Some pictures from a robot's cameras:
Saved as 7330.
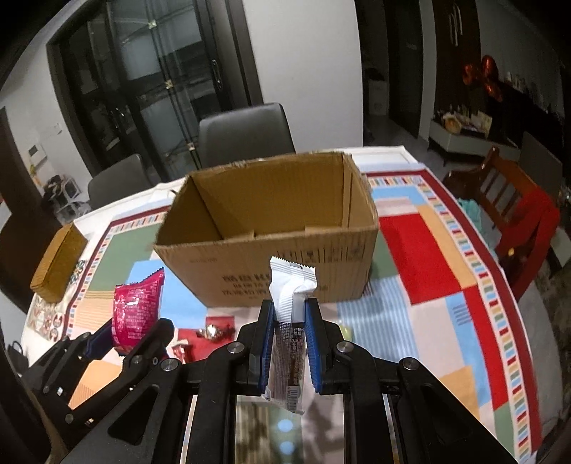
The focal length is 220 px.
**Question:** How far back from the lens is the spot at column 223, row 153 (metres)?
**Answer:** Close to 0.82 m.

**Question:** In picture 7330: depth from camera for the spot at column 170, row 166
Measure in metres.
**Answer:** Close to 1.48 m.

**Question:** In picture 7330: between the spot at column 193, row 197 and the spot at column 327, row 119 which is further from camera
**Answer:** The spot at column 327, row 119 is farther.

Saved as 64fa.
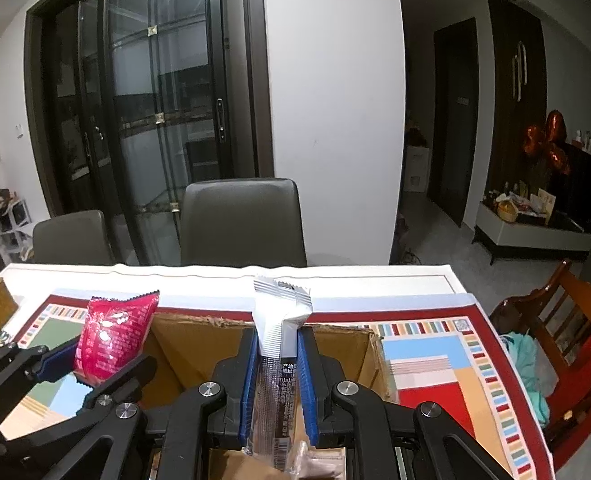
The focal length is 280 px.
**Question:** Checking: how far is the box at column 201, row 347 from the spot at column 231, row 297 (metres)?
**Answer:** Roughly 0.25 m in a straight line.

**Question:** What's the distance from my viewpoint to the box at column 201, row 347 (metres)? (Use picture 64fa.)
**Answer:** Close to 0.26 m.

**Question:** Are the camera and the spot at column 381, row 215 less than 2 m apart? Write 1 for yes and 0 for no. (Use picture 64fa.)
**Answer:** 1

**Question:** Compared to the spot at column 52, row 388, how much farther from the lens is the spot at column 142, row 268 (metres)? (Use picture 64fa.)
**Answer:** I'd say 0.32 m.

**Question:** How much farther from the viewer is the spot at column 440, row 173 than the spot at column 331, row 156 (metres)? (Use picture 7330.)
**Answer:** Close to 1.38 m.

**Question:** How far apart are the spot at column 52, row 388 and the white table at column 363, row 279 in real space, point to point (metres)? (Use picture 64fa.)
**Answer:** My estimate is 0.62 m.

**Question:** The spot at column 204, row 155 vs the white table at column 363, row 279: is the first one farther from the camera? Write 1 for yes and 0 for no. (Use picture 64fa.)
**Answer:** 1

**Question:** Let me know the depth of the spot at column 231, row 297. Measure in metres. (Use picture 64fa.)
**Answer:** Roughly 0.51 m.

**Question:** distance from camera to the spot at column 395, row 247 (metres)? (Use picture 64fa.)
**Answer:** It's 2.01 m away.

